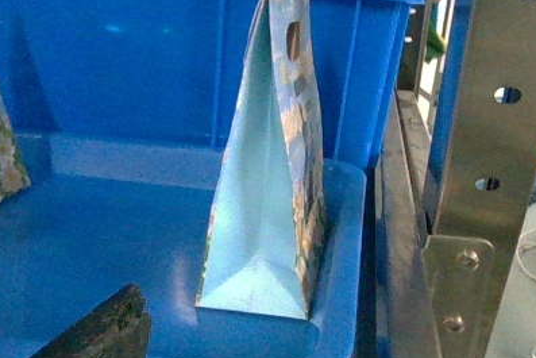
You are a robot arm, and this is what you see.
1. Relative distance to fingertips: is the side-on bag at pixel (268,172) or the steel upright post at pixel (516,49) closer?
The side-on bag.
